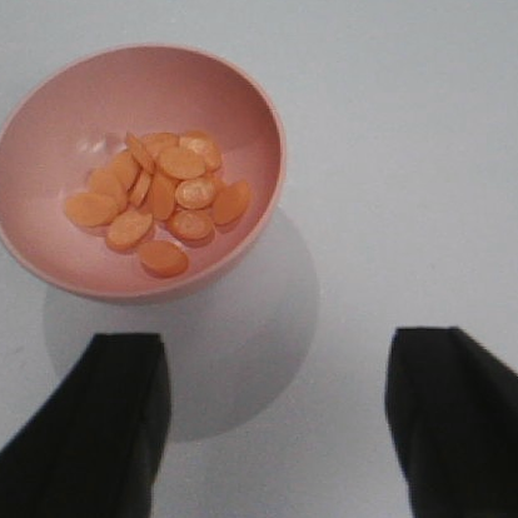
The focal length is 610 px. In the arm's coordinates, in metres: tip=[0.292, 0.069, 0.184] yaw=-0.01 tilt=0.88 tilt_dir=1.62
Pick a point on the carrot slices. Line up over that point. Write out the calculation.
Carrot slices: pixel (165, 195)
Spot straight below the gripper: (308, 482)
Offset right in the picture ≈ -0.066 m
Offset up in the picture ≈ 0.132 m
Picture right, in the arm's axes = (cos(yaw), sin(yaw)) = (cos(-0.01), sin(-0.01)) = (1.000, -0.010)
Picture up, in the arm's axes = (-sin(yaw), cos(yaw)) = (0.010, 1.000)
Move = offset right · picture right + offset up · picture up = -0.066 · (1.000, -0.010) + 0.132 · (0.010, 1.000) = (-0.065, 0.133) m
New position = tip + move = (0.292, 0.069) + (-0.065, 0.133) = (0.227, 0.202) m
Distance to move = √((-0.065)² + 0.133²) = 0.148 m
Lined up to begin with (within 0.02 m)? 0.148 ≥ 0.02, so no
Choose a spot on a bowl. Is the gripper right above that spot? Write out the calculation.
Bowl: pixel (135, 172)
Spot straight below the gripper: (308, 482)
Offset right in the picture ≈ -0.083 m
Offset up in the picture ≈ 0.149 m
Picture right, in the arm's axes = (cos(yaw), sin(yaw)) = (cos(-0.01), sin(-0.01)) = (1.000, -0.010)
Picture up, in the arm's axes = (-sin(yaw), cos(yaw)) = (0.010, 1.000)
Move = offset right · picture right + offset up · picture up = -0.083 · (1.000, -0.010) + 0.149 · (0.010, 1.000) = (-0.082, 0.150) m
New position = tip + move = (0.292, 0.069) + (-0.082, 0.150) = (0.210, 0.219) m
Distance to move = √((-0.082)² + 0.150²) = 0.171 m
Lined up (within 0.02 m)? 0.171 ≥ 0.02, so no
